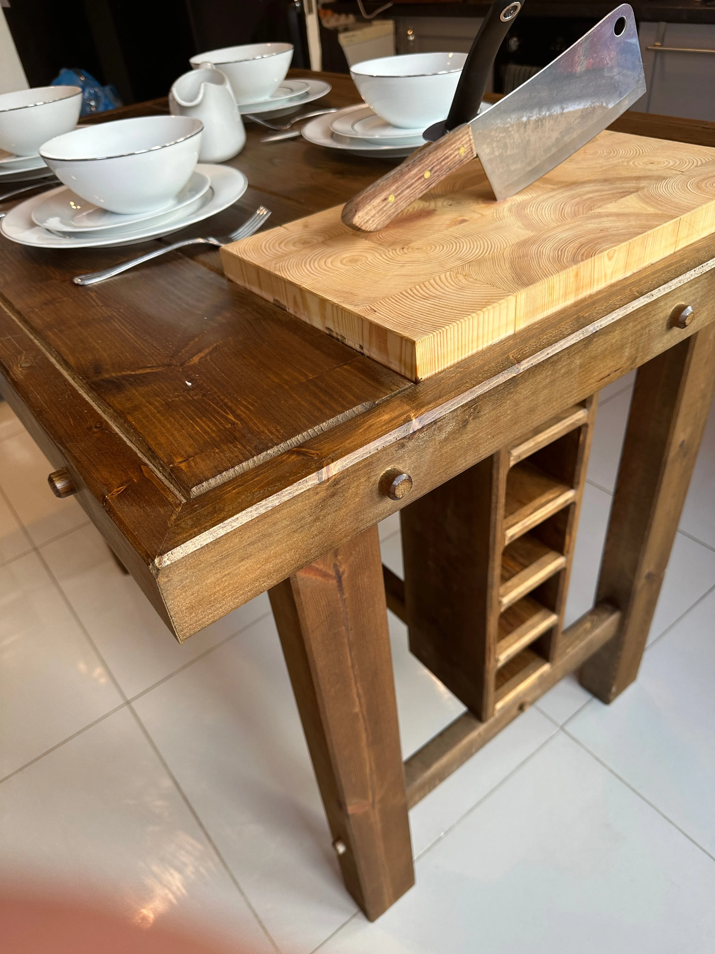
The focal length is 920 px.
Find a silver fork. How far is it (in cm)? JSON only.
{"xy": [206, 240], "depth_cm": 86.6}
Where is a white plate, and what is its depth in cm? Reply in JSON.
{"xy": [103, 219], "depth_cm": 88.2}
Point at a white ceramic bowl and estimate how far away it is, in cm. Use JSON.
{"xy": [128, 160], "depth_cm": 80.5}
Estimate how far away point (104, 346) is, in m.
0.74
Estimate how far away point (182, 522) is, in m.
0.59
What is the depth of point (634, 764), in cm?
123.9
